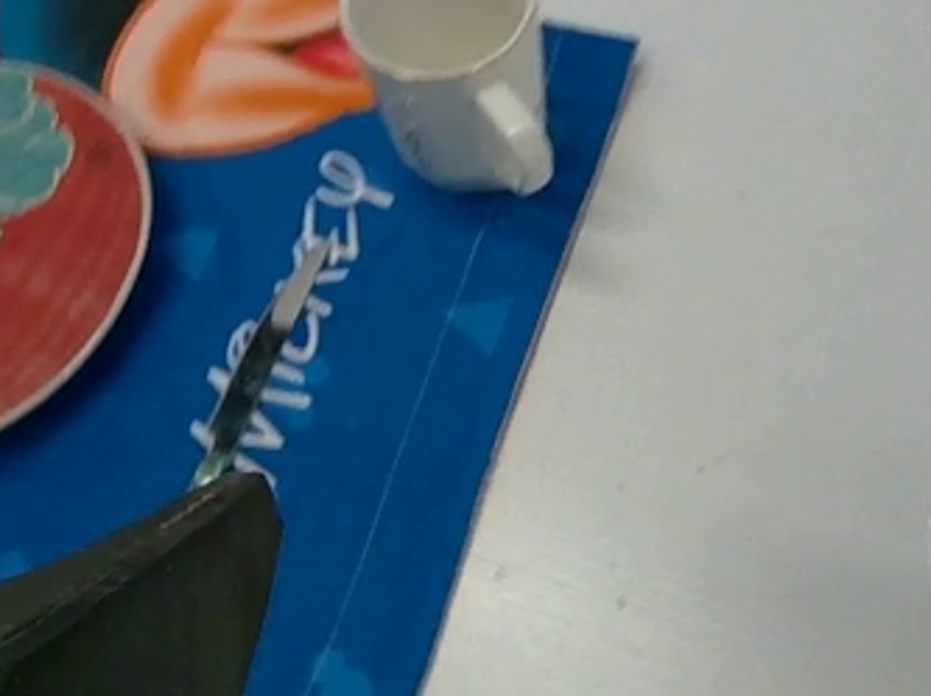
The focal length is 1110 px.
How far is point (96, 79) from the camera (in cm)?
59.0
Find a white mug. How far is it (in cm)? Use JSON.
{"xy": [443, 9], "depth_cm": 49.9}
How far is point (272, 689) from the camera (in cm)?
45.5
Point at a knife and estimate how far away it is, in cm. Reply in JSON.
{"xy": [275, 331], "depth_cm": 52.3}
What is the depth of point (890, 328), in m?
0.51
